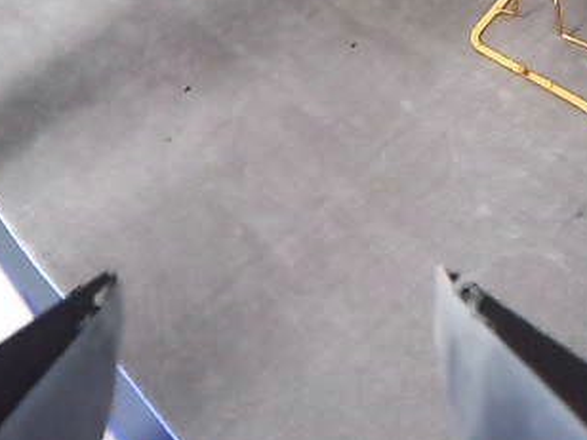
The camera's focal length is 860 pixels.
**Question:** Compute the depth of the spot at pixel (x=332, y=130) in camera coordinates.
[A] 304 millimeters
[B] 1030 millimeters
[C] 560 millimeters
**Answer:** C

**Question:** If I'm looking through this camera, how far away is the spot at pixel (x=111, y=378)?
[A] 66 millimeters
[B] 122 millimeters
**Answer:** B

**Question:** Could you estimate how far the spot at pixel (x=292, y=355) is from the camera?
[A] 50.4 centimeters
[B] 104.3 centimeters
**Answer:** A

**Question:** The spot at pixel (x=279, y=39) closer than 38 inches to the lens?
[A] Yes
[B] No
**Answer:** A

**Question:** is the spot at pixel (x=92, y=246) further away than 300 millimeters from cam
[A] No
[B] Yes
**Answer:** B

